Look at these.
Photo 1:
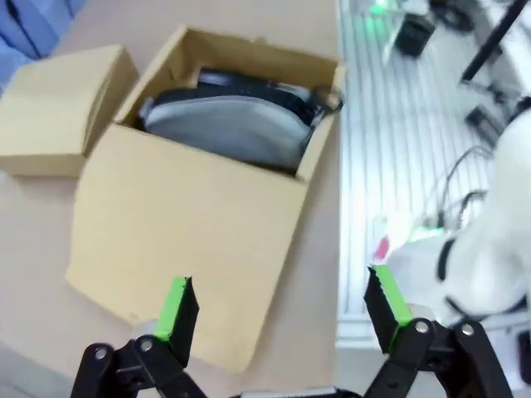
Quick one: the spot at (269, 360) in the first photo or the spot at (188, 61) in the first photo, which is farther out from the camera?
The spot at (188, 61) in the first photo.

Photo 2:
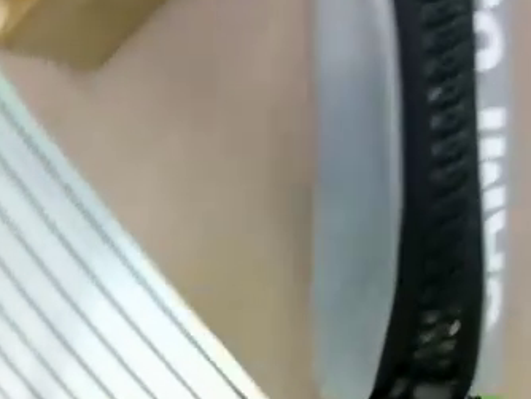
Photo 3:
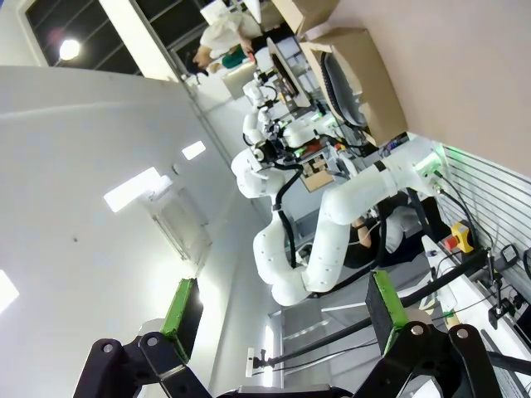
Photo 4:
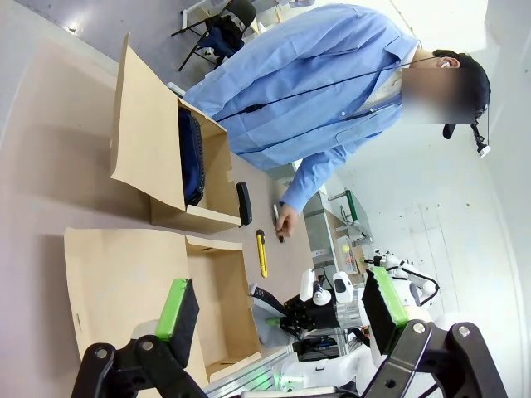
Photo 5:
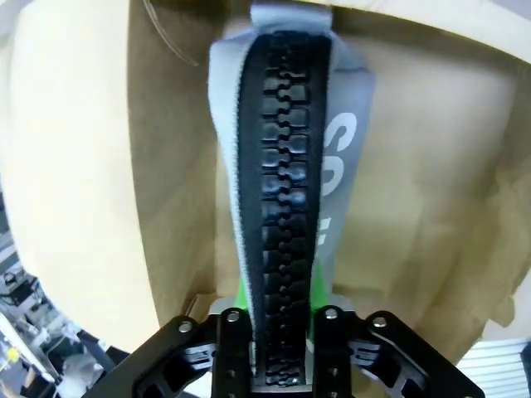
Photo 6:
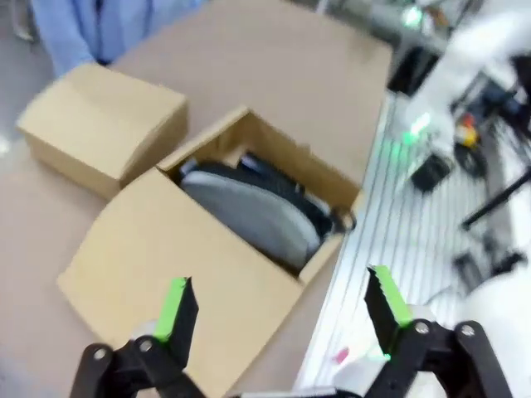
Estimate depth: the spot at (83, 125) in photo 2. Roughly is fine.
~28 cm.

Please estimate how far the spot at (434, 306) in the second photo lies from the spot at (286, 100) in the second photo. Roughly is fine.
~13 cm.

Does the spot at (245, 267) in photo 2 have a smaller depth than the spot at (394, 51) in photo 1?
Yes.

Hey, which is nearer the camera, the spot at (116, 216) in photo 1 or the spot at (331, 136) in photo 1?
The spot at (116, 216) in photo 1.

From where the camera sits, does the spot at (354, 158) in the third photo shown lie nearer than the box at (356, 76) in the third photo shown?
No.

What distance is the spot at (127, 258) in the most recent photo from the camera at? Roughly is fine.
~32 cm.

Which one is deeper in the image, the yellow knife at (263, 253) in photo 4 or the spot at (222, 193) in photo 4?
The yellow knife at (263, 253) in photo 4.

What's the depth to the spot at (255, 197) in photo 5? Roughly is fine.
~8 cm.

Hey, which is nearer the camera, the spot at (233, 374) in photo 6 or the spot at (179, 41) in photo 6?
The spot at (233, 374) in photo 6.

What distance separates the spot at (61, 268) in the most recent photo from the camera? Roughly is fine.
~36 cm.

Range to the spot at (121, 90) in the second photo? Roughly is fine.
~27 cm.

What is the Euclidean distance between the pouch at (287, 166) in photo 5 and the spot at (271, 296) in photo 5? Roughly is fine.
~4 cm.

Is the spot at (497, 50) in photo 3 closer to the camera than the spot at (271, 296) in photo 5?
No.

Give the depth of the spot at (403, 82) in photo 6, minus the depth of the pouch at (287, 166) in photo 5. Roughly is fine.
204 cm.

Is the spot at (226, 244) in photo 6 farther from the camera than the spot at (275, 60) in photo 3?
No.

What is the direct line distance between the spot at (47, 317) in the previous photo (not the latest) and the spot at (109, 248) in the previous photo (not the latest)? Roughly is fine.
~205 cm.

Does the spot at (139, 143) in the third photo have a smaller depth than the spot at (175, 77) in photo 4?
No.

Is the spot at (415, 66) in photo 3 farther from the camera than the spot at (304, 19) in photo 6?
No.

